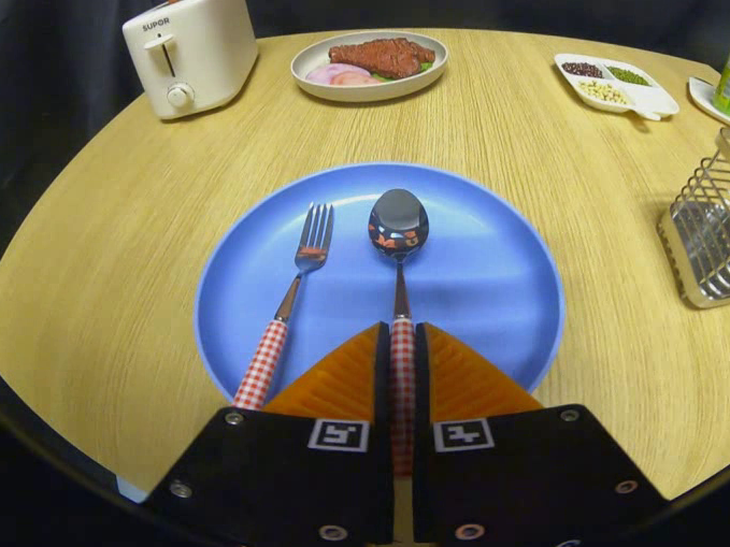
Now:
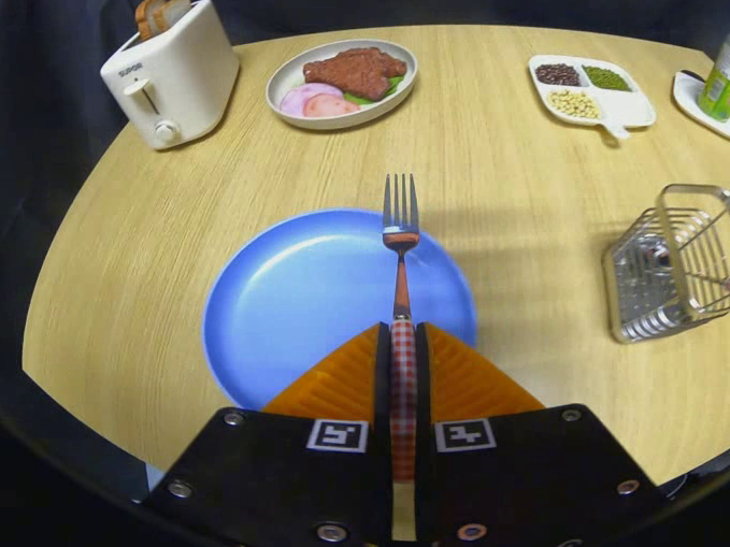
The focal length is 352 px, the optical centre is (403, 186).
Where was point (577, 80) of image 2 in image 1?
[602, 75]
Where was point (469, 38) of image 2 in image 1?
[491, 40]
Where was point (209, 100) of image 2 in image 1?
[229, 70]
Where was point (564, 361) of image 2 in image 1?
[642, 329]
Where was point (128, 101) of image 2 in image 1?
[145, 59]
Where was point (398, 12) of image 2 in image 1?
[418, 17]
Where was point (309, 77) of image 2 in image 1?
[334, 59]
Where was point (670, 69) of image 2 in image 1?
[682, 75]
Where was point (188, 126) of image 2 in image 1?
[203, 93]
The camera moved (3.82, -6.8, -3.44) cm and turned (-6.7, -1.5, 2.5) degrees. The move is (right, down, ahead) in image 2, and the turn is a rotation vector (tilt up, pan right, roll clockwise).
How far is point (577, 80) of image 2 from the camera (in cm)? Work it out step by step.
In image 1: (602, 75)
Lens distortion: too large to triangulate
Estimated depth ≈ 39.4 cm
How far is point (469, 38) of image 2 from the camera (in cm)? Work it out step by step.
In image 1: (491, 40)
Lens distortion: too large to triangulate
Estimated depth ≈ 52.1 cm
